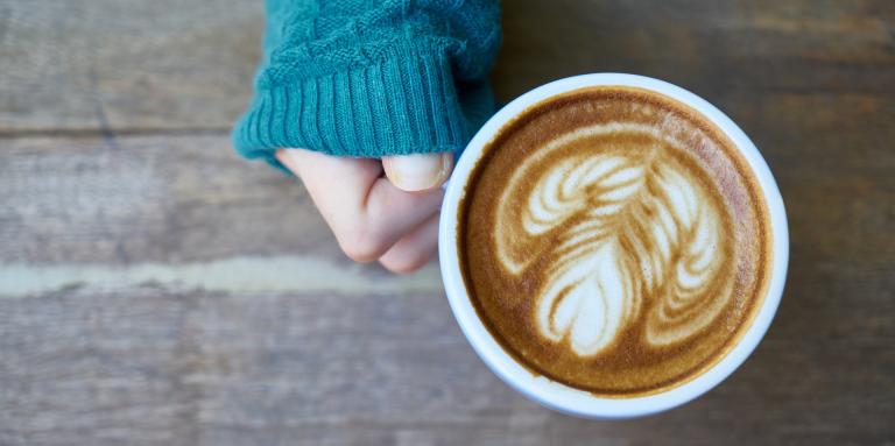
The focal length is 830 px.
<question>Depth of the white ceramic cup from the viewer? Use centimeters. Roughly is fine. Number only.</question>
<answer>24</answer>
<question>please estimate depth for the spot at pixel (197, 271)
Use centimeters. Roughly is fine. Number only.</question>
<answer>35</answer>
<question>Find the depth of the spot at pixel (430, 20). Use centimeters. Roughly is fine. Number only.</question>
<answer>28</answer>
